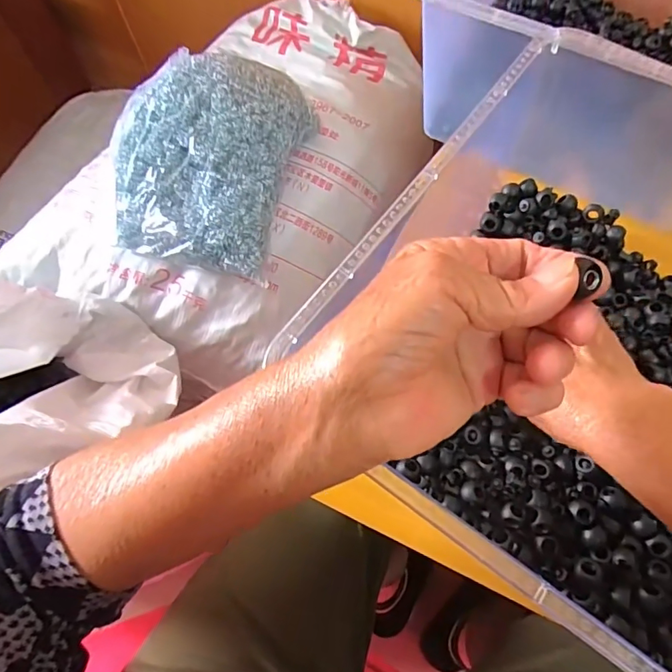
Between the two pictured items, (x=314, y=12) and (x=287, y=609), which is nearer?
(x=287, y=609)

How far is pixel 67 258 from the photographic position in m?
0.508

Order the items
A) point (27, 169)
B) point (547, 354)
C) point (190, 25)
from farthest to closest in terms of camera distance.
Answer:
point (190, 25) → point (27, 169) → point (547, 354)

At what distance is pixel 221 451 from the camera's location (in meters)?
0.190

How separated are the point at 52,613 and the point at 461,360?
21.6cm

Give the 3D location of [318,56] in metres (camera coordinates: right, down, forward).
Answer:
(-0.023, -0.365, 0.634)

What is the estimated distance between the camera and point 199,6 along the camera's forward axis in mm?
1011

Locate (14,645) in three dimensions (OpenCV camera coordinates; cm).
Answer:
(-13.5, 12.9, 20.4)

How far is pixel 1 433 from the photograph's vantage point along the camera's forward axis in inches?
13.38

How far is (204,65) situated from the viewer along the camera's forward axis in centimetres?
50.0

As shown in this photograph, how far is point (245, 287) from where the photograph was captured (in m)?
0.495

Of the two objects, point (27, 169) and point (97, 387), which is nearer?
point (97, 387)

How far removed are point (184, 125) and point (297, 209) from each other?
13.4 cm

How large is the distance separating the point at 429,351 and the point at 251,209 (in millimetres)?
330

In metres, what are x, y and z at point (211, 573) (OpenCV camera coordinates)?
(-0.107, 0.204, 0.418)

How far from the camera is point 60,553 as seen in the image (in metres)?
0.217

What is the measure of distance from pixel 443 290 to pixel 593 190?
34.0 centimetres

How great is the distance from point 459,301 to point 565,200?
26.8 centimetres

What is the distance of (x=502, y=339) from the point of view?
0.703 ft

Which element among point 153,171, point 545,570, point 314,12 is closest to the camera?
point 545,570

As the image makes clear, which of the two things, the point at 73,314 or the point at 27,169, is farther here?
the point at 27,169

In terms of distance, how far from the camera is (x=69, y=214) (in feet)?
1.672

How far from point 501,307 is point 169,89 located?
0.450 metres
